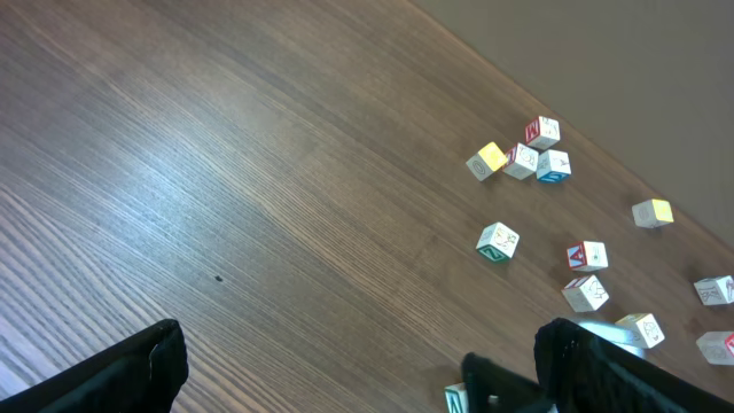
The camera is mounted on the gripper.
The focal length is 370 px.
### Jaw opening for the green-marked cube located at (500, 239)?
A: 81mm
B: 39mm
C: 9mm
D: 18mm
B

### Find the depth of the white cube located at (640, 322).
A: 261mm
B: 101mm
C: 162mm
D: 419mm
D

